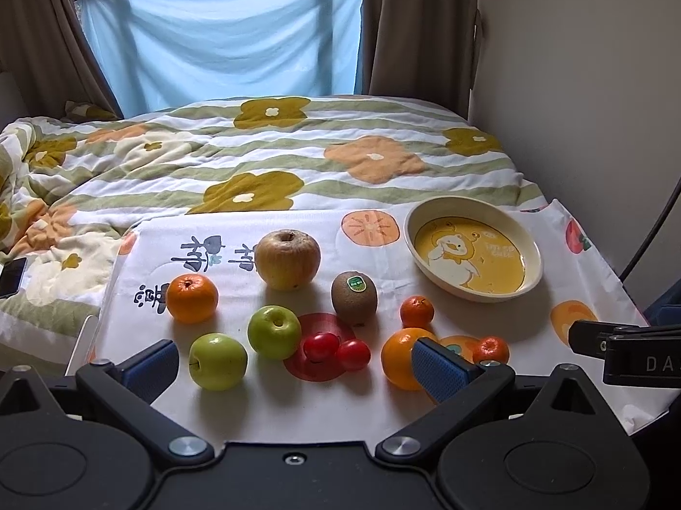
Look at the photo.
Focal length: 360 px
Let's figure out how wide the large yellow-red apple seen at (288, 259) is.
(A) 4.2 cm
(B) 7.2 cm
(B) 7.2 cm

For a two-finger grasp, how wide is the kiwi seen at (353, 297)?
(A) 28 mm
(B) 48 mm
(B) 48 mm

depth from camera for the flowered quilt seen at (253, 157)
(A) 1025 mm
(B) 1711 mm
(A) 1025 mm

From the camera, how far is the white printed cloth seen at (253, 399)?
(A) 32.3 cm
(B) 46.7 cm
(A) 32.3 cm

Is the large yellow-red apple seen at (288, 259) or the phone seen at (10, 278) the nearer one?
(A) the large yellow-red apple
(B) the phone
(A) the large yellow-red apple

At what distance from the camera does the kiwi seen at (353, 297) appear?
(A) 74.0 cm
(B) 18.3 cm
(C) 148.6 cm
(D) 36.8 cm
(D) 36.8 cm

